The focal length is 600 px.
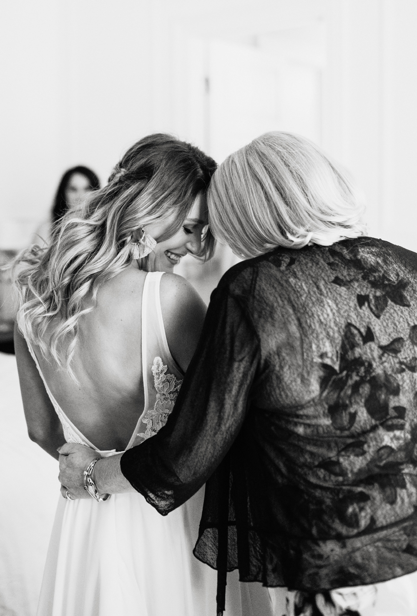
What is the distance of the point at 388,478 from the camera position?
1.01m

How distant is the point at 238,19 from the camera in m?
3.89

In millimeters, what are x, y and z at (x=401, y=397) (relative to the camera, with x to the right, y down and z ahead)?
(327, 151, 1014)

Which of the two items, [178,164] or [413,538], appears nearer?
[413,538]

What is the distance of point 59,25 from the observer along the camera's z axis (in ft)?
14.0

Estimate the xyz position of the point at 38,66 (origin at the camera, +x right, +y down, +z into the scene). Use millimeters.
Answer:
(-1169, -1658, 4117)

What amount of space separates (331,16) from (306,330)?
3.21 metres

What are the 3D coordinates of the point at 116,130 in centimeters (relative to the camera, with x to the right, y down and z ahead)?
(-66, -127, 427)

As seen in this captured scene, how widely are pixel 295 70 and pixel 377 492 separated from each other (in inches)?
150

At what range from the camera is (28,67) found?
13.2 feet

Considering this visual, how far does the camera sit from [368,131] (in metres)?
3.60

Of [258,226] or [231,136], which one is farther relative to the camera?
[231,136]

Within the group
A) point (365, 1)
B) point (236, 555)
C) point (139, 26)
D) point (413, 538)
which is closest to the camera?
point (413, 538)

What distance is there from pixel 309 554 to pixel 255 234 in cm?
57

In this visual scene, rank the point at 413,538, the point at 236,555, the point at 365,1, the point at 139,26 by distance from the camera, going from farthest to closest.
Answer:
the point at 139,26 > the point at 365,1 > the point at 236,555 > the point at 413,538

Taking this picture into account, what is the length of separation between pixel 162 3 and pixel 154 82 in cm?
54

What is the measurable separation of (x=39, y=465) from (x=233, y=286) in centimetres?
166

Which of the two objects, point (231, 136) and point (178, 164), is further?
point (231, 136)

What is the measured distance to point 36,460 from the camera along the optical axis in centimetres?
239

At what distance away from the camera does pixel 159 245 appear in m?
1.43

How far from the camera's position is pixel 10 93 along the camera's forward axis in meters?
3.89

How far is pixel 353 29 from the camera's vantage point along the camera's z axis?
3.58 meters

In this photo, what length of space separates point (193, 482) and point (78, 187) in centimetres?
309
